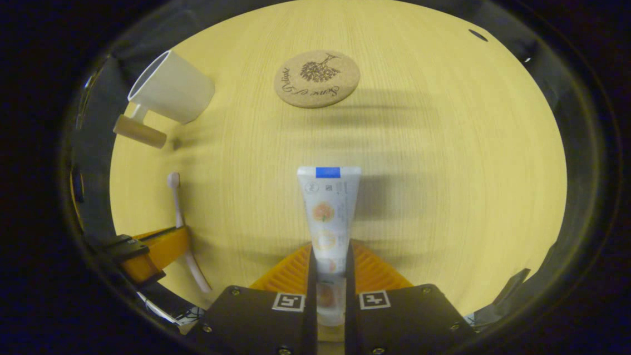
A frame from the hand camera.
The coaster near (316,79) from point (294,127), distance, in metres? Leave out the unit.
0.066

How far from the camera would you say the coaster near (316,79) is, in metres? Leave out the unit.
0.164

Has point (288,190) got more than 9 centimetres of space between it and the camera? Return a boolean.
true

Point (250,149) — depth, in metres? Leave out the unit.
0.166

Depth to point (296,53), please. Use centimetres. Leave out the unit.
17.6

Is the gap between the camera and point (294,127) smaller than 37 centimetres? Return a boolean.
true

